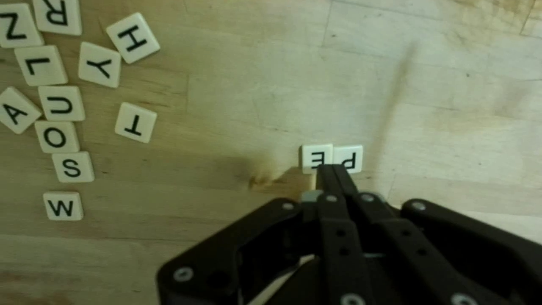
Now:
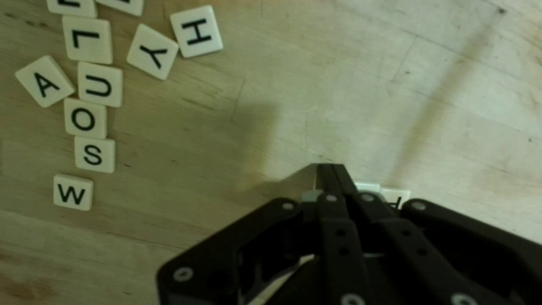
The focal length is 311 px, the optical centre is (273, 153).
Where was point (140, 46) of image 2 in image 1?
[87, 62]
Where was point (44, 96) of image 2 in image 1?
[16, 124]
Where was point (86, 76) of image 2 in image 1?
[47, 98]
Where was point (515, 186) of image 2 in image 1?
[467, 122]
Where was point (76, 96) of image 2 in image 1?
[44, 118]
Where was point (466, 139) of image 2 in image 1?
[407, 86]
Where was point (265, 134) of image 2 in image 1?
[220, 119]
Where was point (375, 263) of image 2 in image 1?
on the gripper
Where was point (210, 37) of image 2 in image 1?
[145, 40]
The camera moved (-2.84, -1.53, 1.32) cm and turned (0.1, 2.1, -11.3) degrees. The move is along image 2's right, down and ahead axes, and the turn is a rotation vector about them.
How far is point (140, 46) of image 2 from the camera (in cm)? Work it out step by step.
In image 1: (87, 62)
Lens distortion: small
With the camera's turn undone = (87, 62) rotated by (-0.1, -2.1, 11.3) degrees = (93, 24)
Disparity in x = 93 - 140 = -47 px
Pixels from centre = 93 - 273 = -180 px
Depth = (focal length * move right - pixels from centre * move ahead) / disparity = (311 * (-2.84) - (-180) * 1.32) / (-47) = (-883.24 - (-237.6)) / (-47) = -645.64 / (-47) = 13.7 cm
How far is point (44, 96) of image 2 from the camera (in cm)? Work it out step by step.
In image 1: (16, 124)
Lens distortion: small
With the camera's turn undone = (16, 124) rotated by (-0.1, -2.1, 11.3) degrees = (7, 71)
Disparity in x = 7 - 44 = -37 px
Pixels from centre = 7 - 273 = -266 px
Depth = (focal length * move right - pixels from centre * move ahead) / disparity = (311 * (-2.84) - (-266) * 1.32) / (-37) = (-883.24 - (-351.12)) / (-37) = -532.12 / (-37) = 14.4 cm
